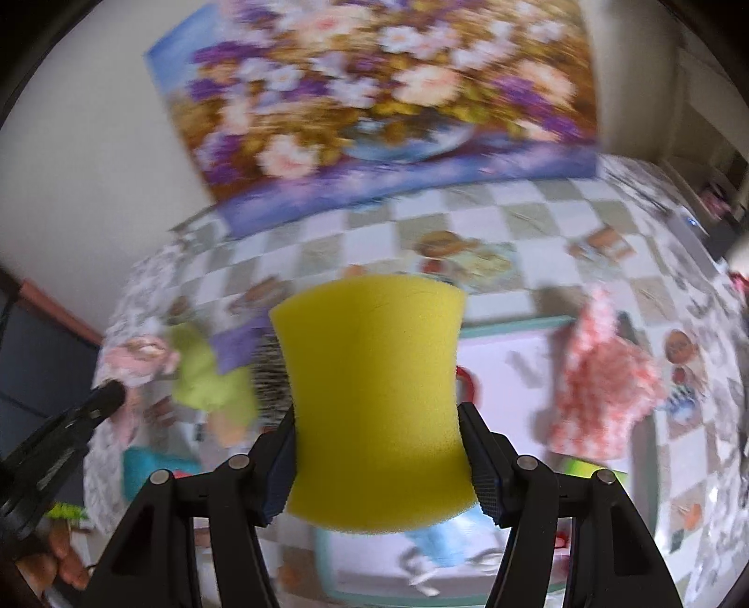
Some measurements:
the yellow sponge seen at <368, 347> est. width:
6 centimetres
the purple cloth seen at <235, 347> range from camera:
29 centimetres
